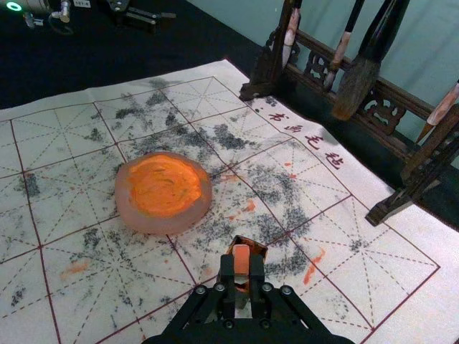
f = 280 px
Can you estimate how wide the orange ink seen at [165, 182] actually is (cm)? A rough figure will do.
About 7 cm.
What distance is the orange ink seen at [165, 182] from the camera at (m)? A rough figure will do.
About 0.29 m.
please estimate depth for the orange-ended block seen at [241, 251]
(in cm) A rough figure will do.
About 16 cm.
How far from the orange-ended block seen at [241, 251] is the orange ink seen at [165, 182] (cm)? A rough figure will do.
About 15 cm.
